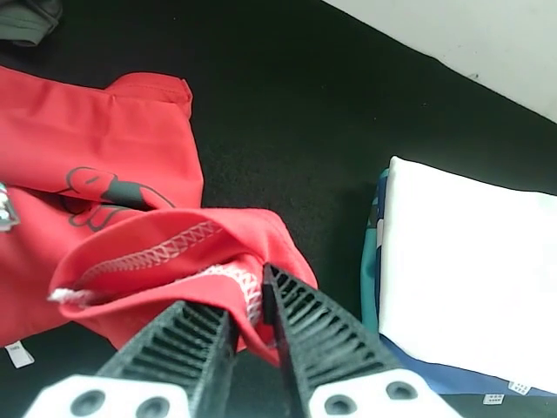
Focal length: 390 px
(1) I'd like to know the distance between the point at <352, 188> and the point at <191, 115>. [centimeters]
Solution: 14.8cm
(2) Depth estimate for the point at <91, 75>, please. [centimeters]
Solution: 31.5cm
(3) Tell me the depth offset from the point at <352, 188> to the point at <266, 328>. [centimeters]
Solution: -21.5cm
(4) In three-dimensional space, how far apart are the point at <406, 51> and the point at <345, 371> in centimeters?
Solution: 39.5cm
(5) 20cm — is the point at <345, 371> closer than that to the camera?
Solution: yep
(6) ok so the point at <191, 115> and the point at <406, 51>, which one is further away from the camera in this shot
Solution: the point at <406, 51>
